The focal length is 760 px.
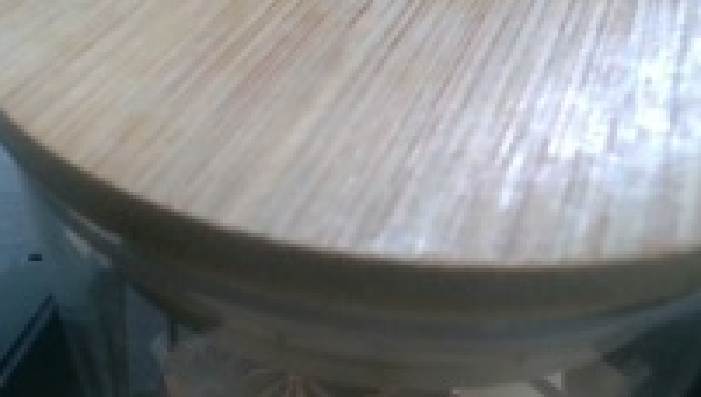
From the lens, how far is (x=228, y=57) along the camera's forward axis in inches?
2.29

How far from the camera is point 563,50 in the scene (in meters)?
0.06

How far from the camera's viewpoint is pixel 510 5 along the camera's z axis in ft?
0.23

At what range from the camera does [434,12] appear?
67 mm

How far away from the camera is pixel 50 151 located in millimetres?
48

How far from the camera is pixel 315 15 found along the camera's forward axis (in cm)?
6.5

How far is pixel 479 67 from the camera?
0.06m

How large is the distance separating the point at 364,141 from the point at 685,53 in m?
0.03

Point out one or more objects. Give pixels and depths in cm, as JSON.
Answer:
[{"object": "jar", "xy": [420, 168], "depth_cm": 5.1}]

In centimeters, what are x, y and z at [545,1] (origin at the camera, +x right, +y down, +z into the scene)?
(1.7, -1.7, 7.0)

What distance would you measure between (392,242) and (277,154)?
10 mm

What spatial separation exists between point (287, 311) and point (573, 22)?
0.121 ft

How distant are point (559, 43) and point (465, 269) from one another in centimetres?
2.7

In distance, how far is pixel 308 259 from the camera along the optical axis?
45 millimetres

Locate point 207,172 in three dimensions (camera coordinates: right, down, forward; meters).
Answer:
(-0.009, -0.002, 0.048)
